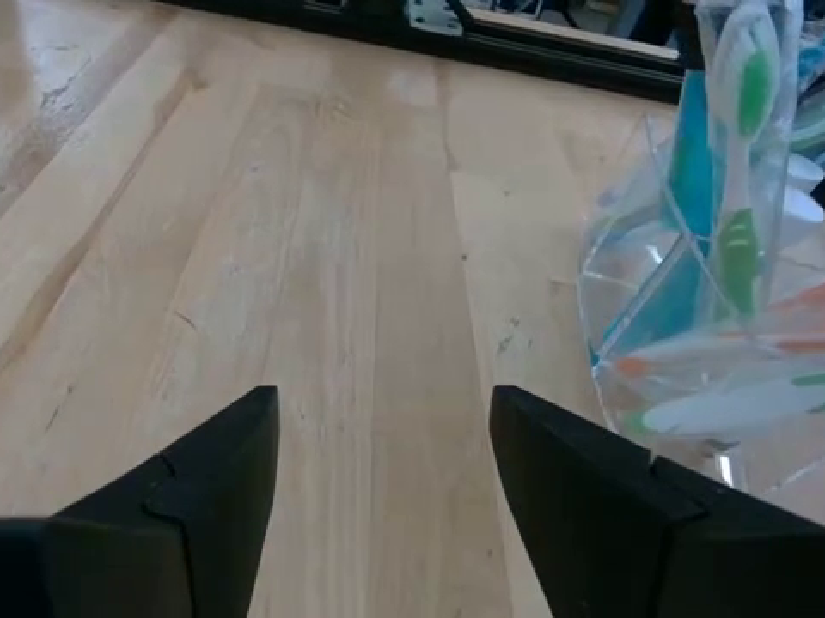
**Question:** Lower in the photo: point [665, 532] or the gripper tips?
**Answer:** point [665, 532]

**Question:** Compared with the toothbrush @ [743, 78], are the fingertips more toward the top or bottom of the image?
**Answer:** bottom

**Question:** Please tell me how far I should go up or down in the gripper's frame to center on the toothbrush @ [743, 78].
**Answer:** 6.2 cm up

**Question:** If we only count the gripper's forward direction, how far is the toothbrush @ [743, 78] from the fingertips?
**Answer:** 5.0 cm

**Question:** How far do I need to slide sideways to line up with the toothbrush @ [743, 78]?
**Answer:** 9.0 cm right

